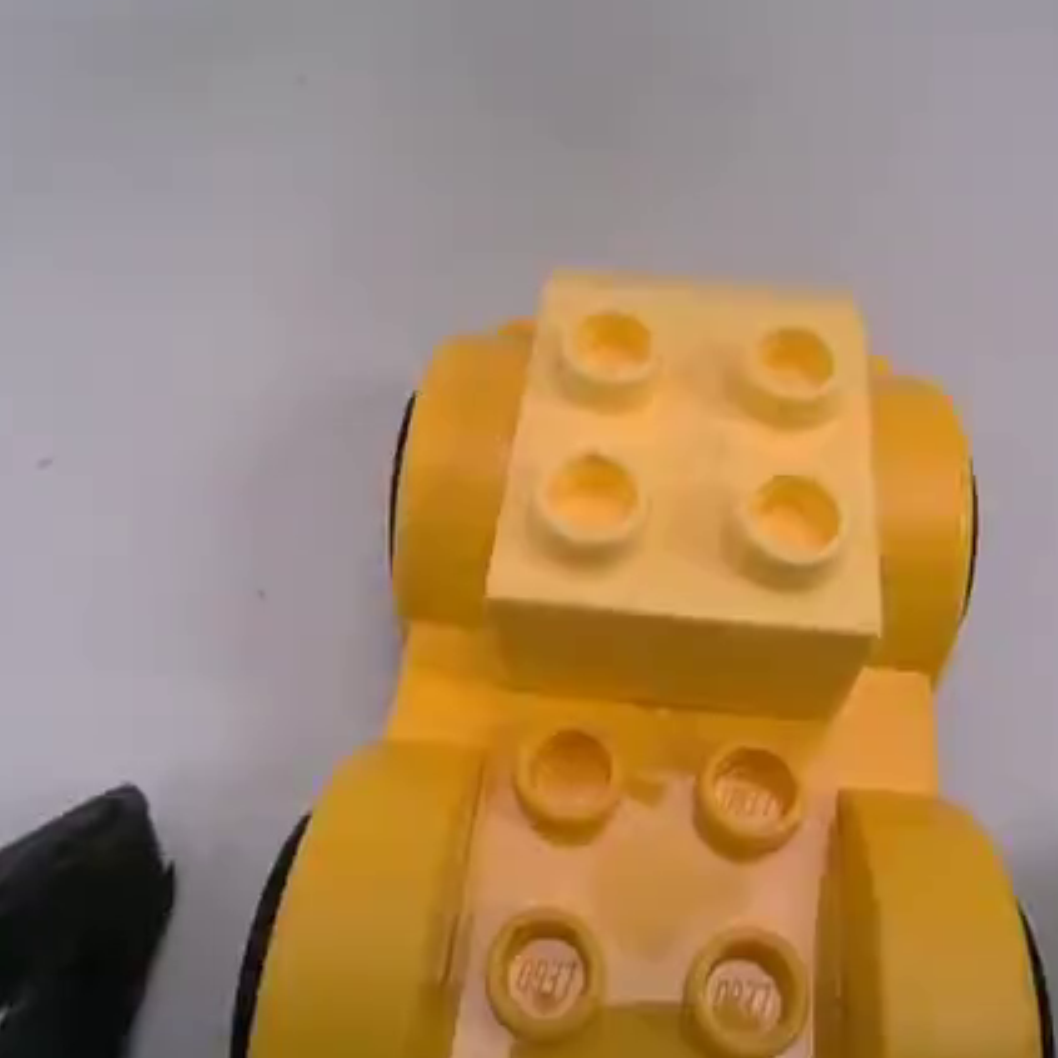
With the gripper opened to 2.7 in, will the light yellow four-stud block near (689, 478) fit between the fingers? Yes.
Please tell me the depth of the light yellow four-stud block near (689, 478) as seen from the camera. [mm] About 87 mm.
